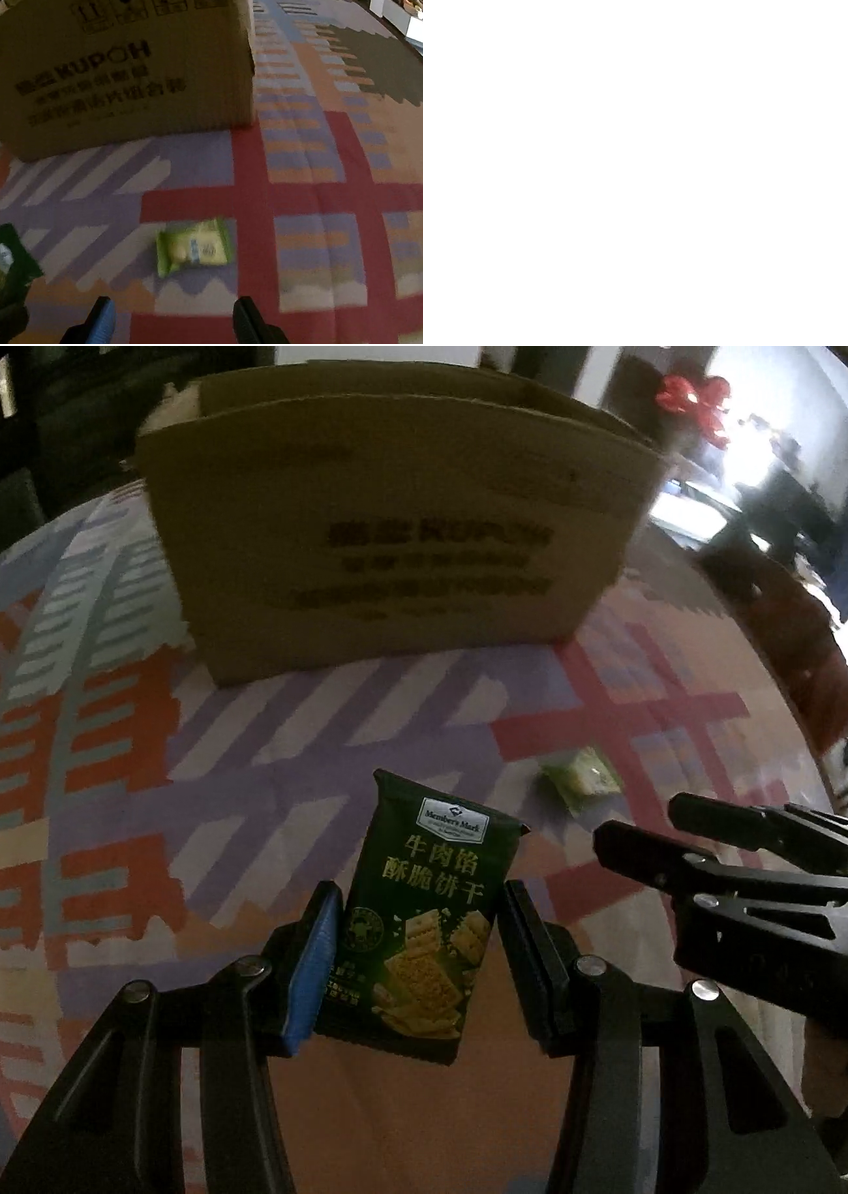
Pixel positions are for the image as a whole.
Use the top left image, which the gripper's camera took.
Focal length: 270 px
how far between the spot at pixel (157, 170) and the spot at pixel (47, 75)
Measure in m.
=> Approx. 0.112 metres.
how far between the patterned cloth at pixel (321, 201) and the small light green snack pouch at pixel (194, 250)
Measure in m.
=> Approx. 0.096 metres.
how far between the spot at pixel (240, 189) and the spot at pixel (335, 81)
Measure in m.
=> Approx. 0.170 metres.
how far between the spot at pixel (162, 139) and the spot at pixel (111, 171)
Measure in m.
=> Approx. 0.051 metres.
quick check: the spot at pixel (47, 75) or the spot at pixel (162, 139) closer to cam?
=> The spot at pixel (47, 75).
